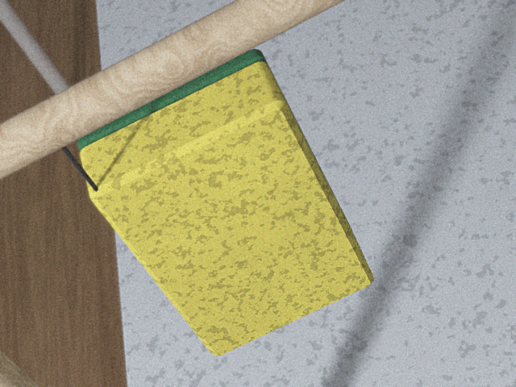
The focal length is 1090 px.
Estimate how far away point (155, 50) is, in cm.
30.8
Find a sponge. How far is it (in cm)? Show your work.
Pixel: (226, 205)
Endpoints: (135, 256), (317, 163)
Size in the image = √((317 − 135)² + (256 − 163)²) = 204 px
Physical size ≈ 6.8 cm
Distance = focal length × physical size / size in the image = 1090 × 6.8 / 204 = 36.3 cm
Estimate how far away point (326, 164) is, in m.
0.70
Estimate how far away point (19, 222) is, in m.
1.83
